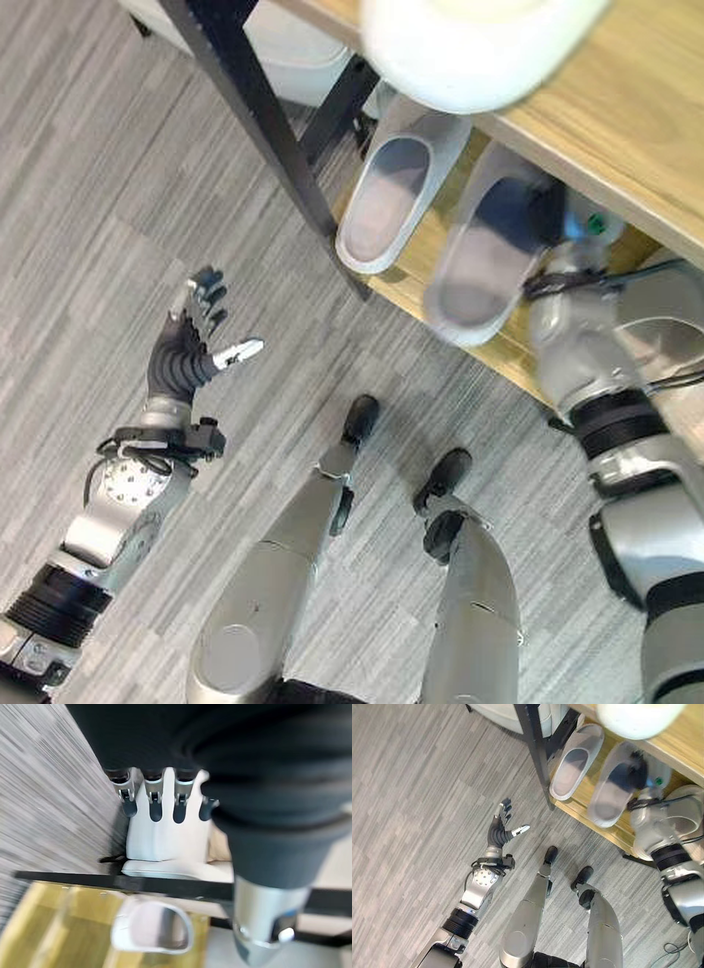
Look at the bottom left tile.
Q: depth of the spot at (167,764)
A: Maybe 7.6 cm.
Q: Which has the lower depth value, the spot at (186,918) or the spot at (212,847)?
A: The spot at (186,918).
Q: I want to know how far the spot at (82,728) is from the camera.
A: That's 6.1 cm.
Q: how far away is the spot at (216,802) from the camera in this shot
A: About 12.4 cm from the camera.
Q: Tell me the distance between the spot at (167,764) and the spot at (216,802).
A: Looks like 5.8 cm.
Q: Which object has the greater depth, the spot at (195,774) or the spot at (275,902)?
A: The more distant is the spot at (195,774).
